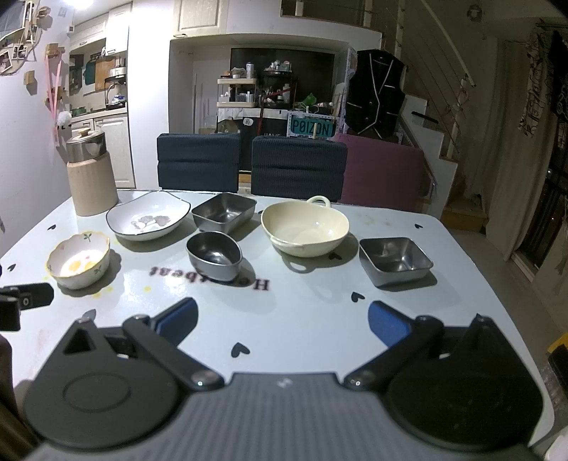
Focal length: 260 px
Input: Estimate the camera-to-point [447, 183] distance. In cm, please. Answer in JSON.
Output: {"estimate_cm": 214.0}
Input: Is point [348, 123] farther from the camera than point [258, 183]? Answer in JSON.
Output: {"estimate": true}
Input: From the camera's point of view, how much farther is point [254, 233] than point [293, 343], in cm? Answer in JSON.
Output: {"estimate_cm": 22.9}
